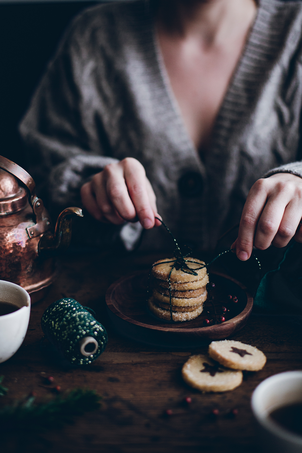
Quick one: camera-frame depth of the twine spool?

0.413 metres

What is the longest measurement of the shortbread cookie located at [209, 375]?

0.056 metres

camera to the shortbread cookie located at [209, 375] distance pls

0.409 metres

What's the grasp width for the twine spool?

0.050 metres

